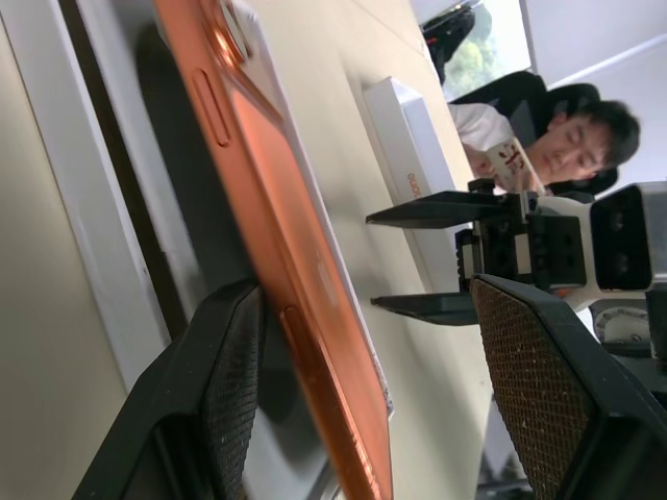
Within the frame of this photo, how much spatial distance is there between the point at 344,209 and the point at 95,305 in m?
0.16

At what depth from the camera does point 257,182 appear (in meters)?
0.09

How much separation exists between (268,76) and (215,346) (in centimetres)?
10.3

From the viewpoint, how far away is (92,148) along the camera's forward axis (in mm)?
100

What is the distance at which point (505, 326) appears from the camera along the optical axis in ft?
0.28

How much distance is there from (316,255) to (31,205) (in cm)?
6.9

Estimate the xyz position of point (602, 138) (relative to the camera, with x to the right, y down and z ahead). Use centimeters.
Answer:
(66.6, -27.9, 100.9)

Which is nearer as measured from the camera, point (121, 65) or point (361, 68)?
point (121, 65)

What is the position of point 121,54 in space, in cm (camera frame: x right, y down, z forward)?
(-5.6, -5.2, 10.7)

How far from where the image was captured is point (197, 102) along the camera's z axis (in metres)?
0.09

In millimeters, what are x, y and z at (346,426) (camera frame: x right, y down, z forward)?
(3, 40, 92)

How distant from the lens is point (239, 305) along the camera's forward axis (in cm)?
8.3

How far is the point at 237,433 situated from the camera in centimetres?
7.4

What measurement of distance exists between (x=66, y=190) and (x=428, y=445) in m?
0.22

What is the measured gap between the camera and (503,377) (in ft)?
0.28

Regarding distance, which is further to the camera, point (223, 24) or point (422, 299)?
point (422, 299)

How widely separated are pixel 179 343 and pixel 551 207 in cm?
20.0

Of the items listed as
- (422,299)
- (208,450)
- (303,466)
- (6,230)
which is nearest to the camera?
(208,450)

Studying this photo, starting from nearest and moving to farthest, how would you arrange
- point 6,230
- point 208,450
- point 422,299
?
1. point 208,450
2. point 6,230
3. point 422,299

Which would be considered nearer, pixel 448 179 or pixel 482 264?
pixel 482 264

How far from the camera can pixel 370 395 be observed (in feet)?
0.43

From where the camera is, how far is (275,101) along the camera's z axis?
14.0 centimetres

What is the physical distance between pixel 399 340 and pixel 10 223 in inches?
8.00
